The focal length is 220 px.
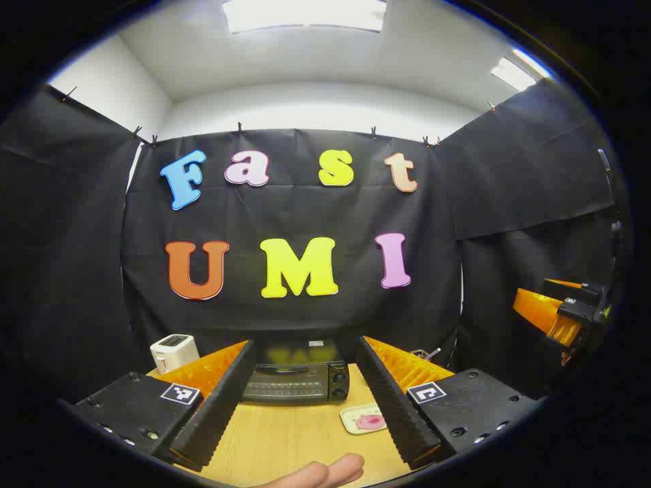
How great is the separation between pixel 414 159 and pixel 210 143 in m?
1.17

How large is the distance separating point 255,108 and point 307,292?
4.241ft

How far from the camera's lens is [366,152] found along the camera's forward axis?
1.09m

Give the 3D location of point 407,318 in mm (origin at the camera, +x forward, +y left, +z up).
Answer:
(951, -410, -406)

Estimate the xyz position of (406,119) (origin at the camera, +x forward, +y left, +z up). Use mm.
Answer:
(1271, -619, 1035)

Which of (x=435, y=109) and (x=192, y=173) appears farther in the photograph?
(x=435, y=109)

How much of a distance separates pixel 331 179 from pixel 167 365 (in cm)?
115.0

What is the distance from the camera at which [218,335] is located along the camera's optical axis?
77.6 centimetres

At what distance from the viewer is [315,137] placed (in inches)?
41.36

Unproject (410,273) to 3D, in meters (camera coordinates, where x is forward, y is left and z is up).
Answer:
(0.994, -0.418, -0.160)

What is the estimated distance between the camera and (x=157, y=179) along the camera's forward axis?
0.82 metres

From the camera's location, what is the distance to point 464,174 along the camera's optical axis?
1013 millimetres

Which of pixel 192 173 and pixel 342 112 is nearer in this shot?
pixel 192 173

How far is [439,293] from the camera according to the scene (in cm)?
97.9

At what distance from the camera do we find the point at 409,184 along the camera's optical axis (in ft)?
3.59

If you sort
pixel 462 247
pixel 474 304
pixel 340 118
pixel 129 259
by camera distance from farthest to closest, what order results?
pixel 340 118
pixel 462 247
pixel 474 304
pixel 129 259

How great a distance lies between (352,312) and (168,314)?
2.749 ft

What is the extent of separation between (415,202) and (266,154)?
0.82 metres

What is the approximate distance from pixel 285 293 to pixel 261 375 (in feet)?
1.53

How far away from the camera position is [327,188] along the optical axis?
1.01 m

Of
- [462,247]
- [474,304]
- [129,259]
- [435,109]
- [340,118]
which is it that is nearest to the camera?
[129,259]

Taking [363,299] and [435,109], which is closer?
[363,299]

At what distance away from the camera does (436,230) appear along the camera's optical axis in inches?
40.74
